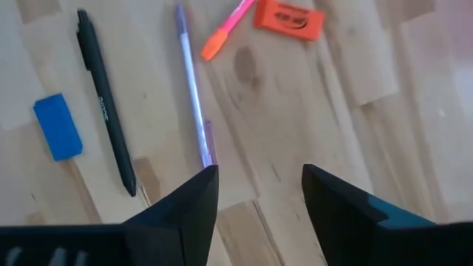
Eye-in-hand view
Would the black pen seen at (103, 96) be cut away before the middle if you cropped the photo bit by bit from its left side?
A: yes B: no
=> A
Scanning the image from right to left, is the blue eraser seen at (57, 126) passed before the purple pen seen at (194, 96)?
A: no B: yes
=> A
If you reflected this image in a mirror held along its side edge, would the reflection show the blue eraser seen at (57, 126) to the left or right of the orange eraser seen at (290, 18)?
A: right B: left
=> A
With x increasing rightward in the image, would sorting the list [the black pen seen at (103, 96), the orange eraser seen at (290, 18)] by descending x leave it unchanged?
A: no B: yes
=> A
